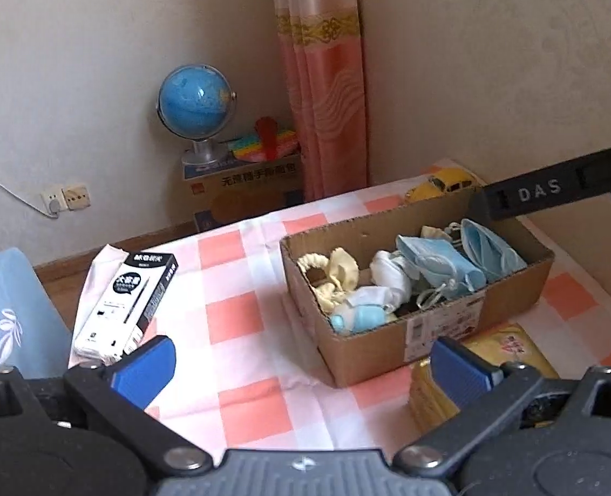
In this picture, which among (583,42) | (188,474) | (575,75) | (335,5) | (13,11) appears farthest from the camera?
(13,11)

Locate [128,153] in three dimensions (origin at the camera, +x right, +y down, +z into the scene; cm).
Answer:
(-57.9, -30.8, 120.7)

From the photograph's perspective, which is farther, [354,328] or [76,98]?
[76,98]

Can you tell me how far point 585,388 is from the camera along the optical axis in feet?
0.24

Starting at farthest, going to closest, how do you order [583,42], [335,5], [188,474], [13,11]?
1. [13,11]
2. [335,5]
3. [583,42]
4. [188,474]

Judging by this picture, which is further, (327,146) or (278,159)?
(278,159)

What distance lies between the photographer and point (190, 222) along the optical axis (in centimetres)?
142.6

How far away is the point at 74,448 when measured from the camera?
5.5 cm

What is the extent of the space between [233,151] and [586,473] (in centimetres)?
119.7

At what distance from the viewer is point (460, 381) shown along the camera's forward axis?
0.11m

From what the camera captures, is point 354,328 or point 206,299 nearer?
point 354,328

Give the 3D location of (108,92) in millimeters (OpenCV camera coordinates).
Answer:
(-610, -481, 1073)

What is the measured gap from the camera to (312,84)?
2.751 ft

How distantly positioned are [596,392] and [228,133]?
1304 mm

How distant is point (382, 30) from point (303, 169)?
18.78 inches

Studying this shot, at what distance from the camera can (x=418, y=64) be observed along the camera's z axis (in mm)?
650

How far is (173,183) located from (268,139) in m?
0.38

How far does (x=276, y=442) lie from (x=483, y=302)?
20.9 centimetres

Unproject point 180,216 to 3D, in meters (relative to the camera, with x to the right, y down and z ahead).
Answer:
(-0.448, -0.112, 1.391)

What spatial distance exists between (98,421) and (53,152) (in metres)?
1.35

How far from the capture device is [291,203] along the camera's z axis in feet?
3.92

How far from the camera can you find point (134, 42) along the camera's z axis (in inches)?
39.93

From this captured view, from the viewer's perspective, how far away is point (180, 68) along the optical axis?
100.2 centimetres
